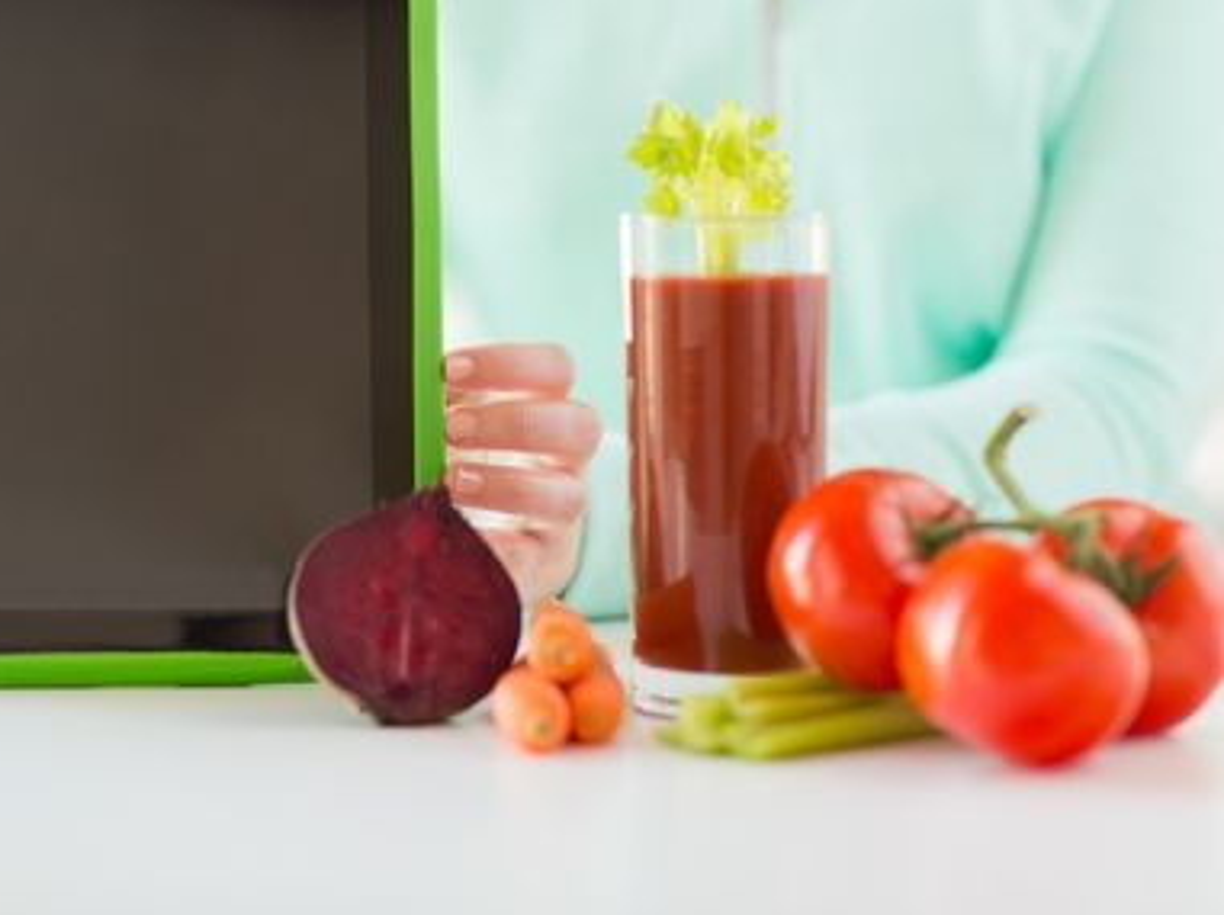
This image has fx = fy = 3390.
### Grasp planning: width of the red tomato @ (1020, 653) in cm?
7.0 cm.

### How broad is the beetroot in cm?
7.0 cm.

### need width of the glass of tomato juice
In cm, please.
5.9 cm.

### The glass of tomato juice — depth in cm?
102.5 cm.

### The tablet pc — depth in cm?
109.1 cm.

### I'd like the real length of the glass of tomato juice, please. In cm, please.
14.9 cm.

